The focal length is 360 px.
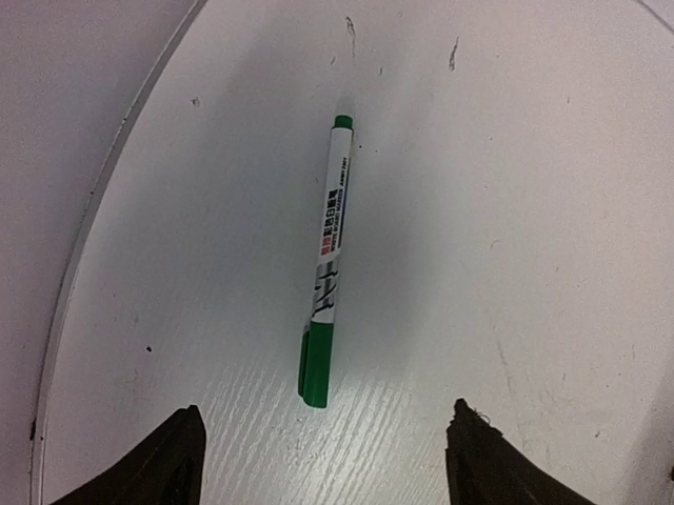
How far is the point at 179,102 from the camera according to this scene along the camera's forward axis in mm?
177

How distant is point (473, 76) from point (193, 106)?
161 millimetres

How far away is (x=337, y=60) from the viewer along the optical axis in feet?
0.592

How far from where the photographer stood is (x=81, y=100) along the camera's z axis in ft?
0.465

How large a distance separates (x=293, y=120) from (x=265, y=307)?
96mm

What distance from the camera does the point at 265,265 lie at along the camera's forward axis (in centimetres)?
17.2

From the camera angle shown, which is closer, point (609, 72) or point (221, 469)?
point (221, 469)

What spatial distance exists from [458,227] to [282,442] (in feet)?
0.473

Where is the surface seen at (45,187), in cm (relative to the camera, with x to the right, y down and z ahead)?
(-14.2, -2.9, 14.0)

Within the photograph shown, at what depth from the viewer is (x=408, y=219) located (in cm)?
17.6

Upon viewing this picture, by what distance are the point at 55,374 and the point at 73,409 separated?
0.025m

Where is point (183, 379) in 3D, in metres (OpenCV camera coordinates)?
(-0.075, 0.069, 0.168)

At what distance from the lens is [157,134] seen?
0.176 metres

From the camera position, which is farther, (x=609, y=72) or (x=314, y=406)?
(x=609, y=72)

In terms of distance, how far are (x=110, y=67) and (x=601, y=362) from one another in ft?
1.101

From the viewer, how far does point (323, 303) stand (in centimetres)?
16.4

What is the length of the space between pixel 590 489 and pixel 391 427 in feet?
0.577

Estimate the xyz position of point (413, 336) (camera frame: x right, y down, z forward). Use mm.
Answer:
(43, 45, 172)

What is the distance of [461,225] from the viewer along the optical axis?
0.176 m

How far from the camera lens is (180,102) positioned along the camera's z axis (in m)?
0.177
